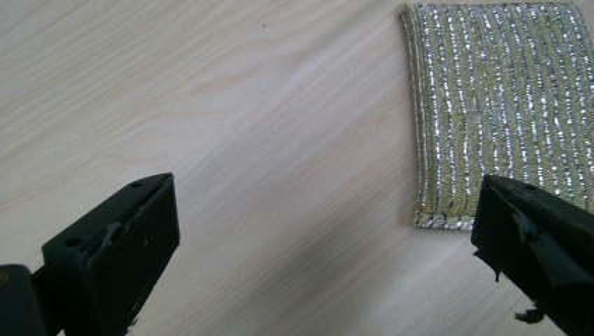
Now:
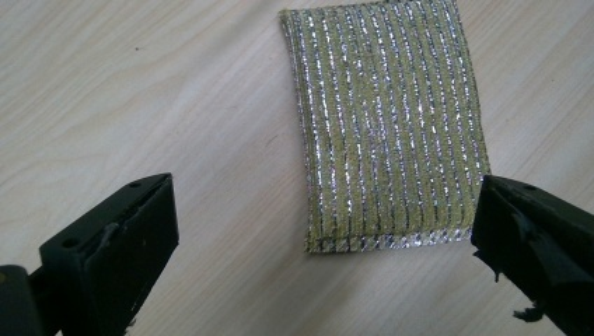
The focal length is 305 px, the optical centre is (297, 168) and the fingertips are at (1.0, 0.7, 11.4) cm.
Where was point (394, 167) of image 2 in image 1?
[514, 151]
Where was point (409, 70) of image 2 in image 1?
[533, 63]
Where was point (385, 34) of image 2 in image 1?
[508, 30]
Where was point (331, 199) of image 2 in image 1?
[449, 173]
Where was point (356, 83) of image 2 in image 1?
[478, 70]
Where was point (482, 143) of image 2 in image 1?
out of view
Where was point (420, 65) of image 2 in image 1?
[544, 59]
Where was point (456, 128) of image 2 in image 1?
[580, 122]
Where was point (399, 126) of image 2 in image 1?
[521, 114]
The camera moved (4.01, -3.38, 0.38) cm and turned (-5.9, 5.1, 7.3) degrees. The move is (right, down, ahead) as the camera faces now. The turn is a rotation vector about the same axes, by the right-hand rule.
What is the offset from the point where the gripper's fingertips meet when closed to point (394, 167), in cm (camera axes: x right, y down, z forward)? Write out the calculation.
Match in image 1: (514, 151)
Lens distortion: small
Without the rotation = (514, 151) rotated by (5.9, -5.1, -7.3) degrees = (473, 96)
Shift in x = 473 - 394 = 79 px
Pixels from centre = 473 - 297 = 176 px
Depth = (focal length × move right - pixels from centre × move ahead) / shift = (305 × 4.01 - 176 × 0.38) / 79 = (1223.05 - 66.88) / 79 = 1156.17 / 79 = 14.6 cm
Right of the camera = (x - centre x) × depth / focal length = (394 - 297) × 14.6 / 305 = 4.6 cm
Down from the camera = (y - centre y) × depth / focal length = (167 - 168) × 14.6 / 305 = 0.0 cm
Offset = (right, down, depth) - fingertips = (4.6, 0.0, 14.6) - (1.0, 0.7, 11.4) = (3.6, -0.7, 3.2) cm
Between the fingers? no
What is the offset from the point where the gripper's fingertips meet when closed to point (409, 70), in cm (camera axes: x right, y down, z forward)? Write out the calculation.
Match in image 1: (533, 63)
Lens distortion: small
Without the rotation = (533, 63) rotated by (5.9, -5.1, -7.3) degrees = (485, 7)
Shift in x = 485 - 409 = 76 px
Pixels from centre = 485 - 297 = 188 px
Depth = (focal length × move right - pixels from centre × move ahead) / shift = (305 × 4.01 - 188 × 0.38) / 76 = (1223.05 - 71.44) / 76 = 1151.61 / 76 = 15.2 cm
Right of the camera = (x - centre x) × depth / focal length = (409 - 297) × 15.2 / 305 = 5.6 cm
Down from the camera = (y - centre y) × depth / focal length = (70 - 168) × 15.2 / 305 = -4.9 cm
Offset = (right, down, depth) - fingertips = (5.6, -4.9, 15.2) - (1.0, 0.7, 11.4) = (4.6, -5.6, 3.8) cm
Between the fingers? no
